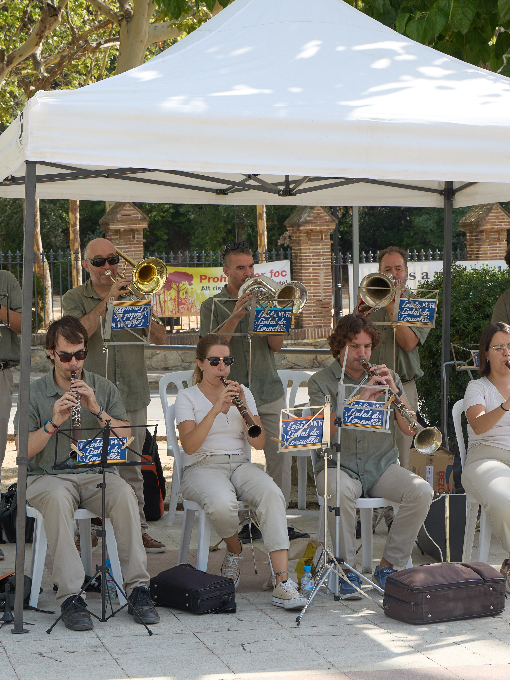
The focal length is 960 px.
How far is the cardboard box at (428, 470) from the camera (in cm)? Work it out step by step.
Opposite edges: (408, 468), (452, 468)
Actual span ≈ 25.2 cm
Span in pixels = 452 - 408 = 44 px
Distance = focal length * actual span / span in pixels = 960 * 25.2 / 44 = 549.8 cm
